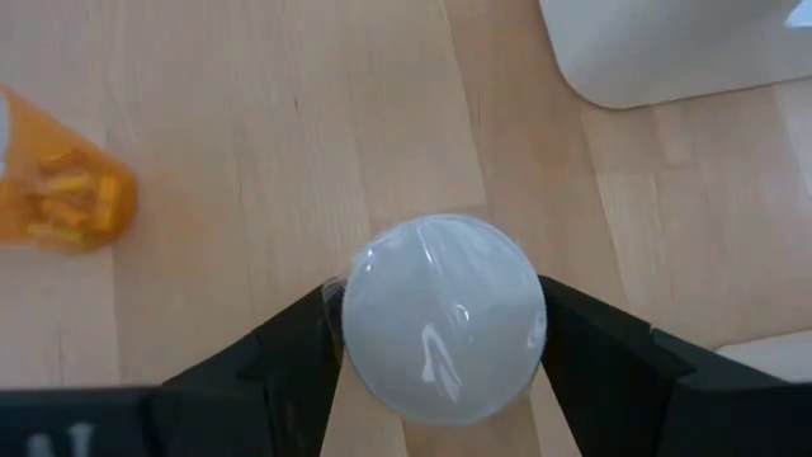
Check whether the width of the white cap at (444, 311) is under 7.4 centimetres. Return a boolean.
=> true
Depth to the bottle at (69, 196), please.
=> 13.3 centimetres
What depth does the camera see the white cap at (444, 311) at?
=> 8.9 centimetres
